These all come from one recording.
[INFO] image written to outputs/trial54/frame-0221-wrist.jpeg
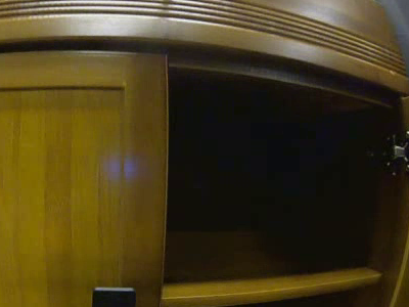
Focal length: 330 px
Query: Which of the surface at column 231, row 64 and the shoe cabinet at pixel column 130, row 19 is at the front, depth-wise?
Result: shoe cabinet at pixel column 130, row 19
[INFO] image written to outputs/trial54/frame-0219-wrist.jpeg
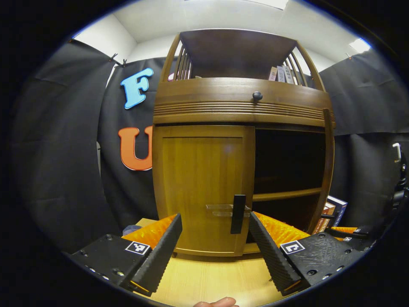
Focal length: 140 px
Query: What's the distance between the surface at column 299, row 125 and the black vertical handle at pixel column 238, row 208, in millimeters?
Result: 314
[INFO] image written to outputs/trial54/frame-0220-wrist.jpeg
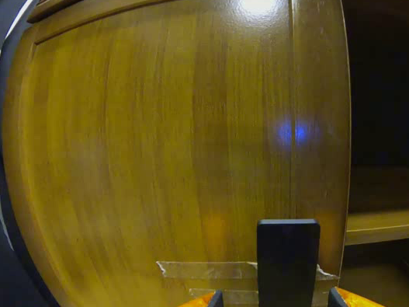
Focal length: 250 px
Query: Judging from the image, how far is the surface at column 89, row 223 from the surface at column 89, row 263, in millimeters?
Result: 43
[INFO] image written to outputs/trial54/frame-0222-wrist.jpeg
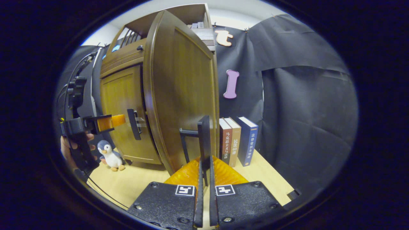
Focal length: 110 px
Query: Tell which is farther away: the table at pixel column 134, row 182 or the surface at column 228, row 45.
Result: surface at column 228, row 45
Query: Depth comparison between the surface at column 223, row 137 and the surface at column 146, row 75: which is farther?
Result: surface at column 223, row 137
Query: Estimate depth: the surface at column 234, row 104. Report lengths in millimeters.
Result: 991
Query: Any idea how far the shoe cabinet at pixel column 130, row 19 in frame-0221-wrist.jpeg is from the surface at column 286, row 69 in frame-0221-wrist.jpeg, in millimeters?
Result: 146
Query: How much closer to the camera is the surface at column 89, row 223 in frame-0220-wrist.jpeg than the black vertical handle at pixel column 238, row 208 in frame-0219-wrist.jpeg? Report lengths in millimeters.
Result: 154
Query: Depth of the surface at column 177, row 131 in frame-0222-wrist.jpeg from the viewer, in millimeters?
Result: 151
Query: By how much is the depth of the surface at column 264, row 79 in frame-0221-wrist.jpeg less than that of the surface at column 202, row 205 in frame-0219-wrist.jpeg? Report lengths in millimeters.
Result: 58
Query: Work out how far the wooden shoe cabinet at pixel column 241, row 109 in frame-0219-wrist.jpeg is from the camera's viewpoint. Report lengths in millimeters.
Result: 330
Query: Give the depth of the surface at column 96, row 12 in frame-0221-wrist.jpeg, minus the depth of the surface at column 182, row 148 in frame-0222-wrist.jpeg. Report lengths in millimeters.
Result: 74
